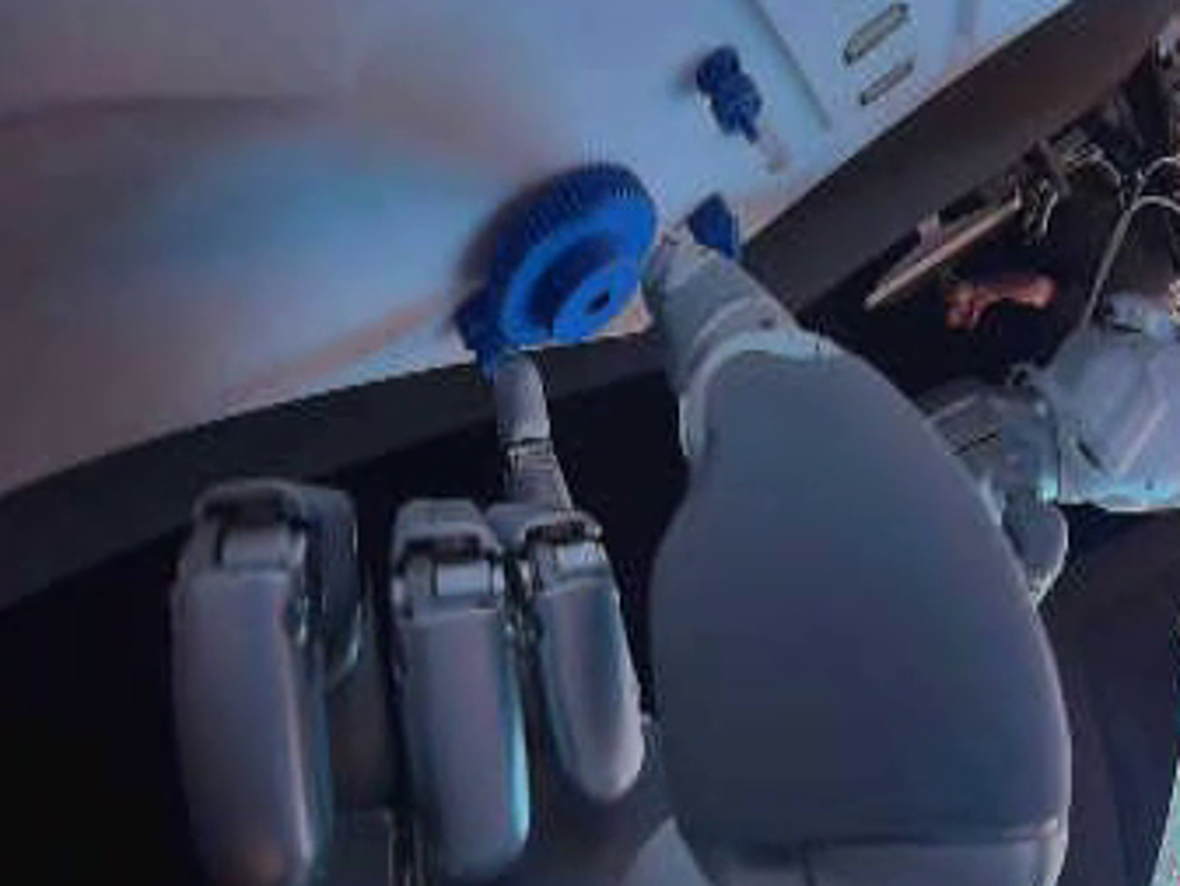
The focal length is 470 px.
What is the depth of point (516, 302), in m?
0.14
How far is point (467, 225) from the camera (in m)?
0.12
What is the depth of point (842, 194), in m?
0.27
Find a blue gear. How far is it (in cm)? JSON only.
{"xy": [568, 260], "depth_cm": 13.5}
